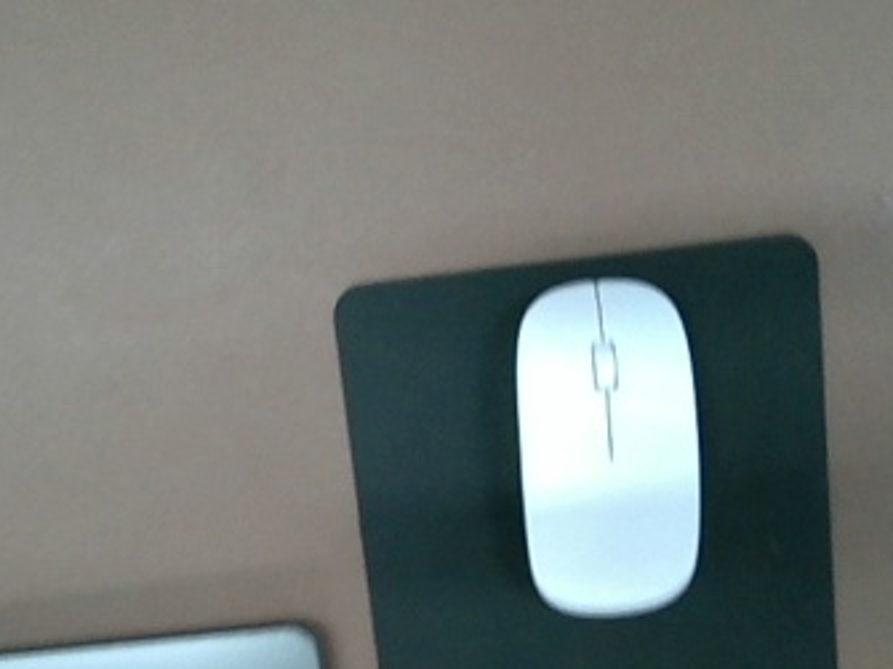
> In a horizontally flipped print of this photo, which half, right or left, should you tell a friend to check for the white mouse?
left
> Measuring sideways from the white mouse, which edge of the frame, right or left, could a ruler reach only in the longest distance?
left
